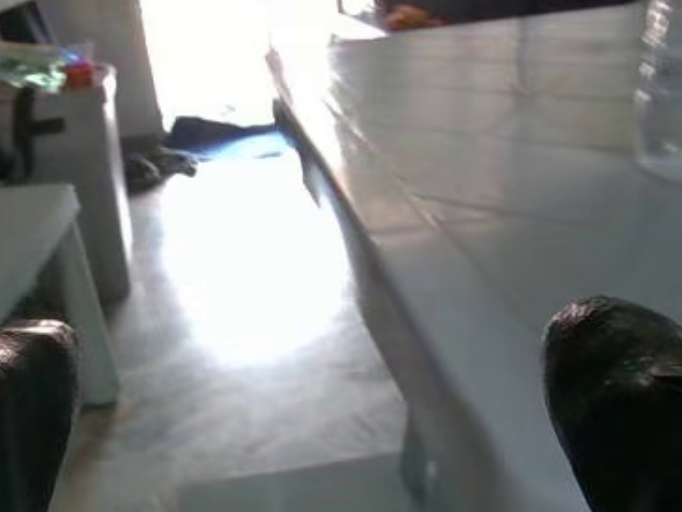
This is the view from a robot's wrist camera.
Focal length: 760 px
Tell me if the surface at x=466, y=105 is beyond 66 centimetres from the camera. no
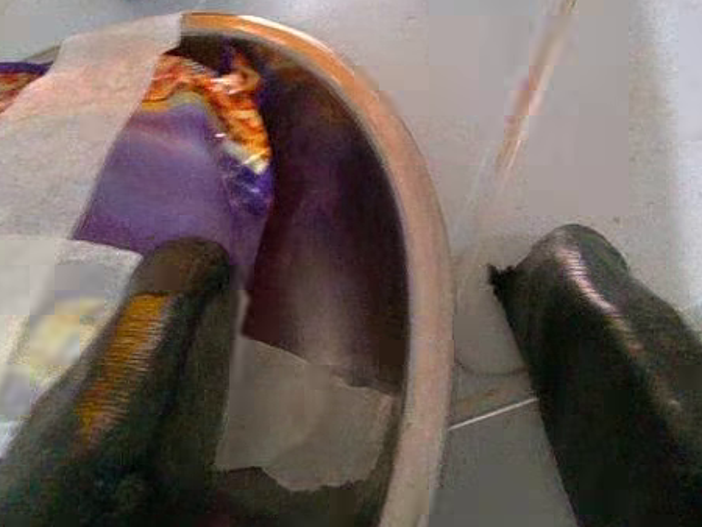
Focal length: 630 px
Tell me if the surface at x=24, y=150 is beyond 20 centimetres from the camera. no
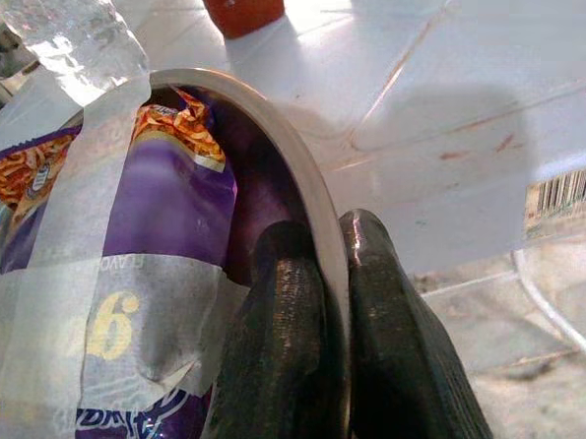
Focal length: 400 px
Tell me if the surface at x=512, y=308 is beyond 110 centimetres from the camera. no
